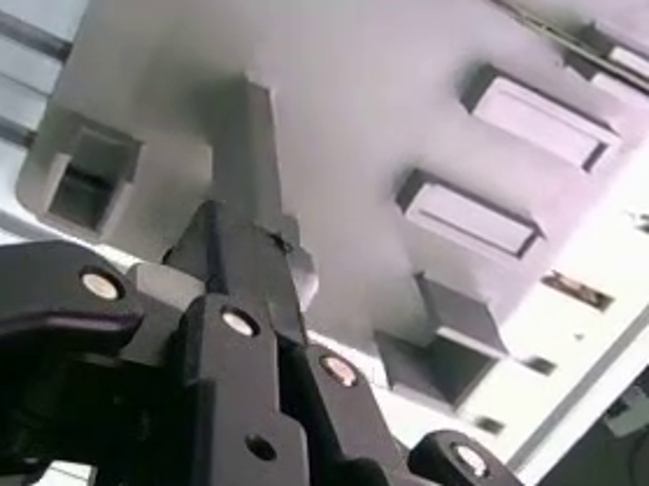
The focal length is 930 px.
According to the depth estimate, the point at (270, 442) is 9.8cm from the camera.
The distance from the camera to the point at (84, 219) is 34.1cm.
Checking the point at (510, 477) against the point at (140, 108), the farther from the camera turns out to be the point at (140, 108).
